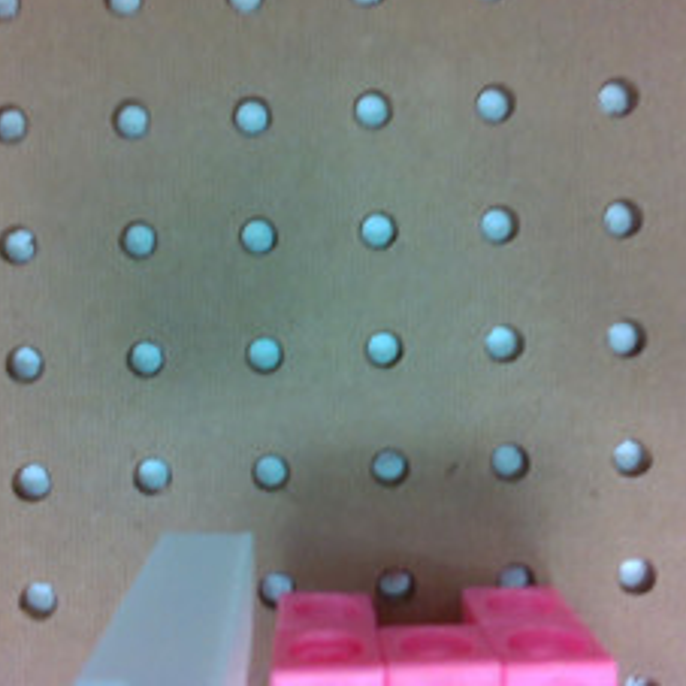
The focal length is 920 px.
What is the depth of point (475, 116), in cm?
19.4
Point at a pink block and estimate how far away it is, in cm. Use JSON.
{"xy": [433, 645], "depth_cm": 16.6}
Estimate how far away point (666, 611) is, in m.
0.197
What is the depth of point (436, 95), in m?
0.193
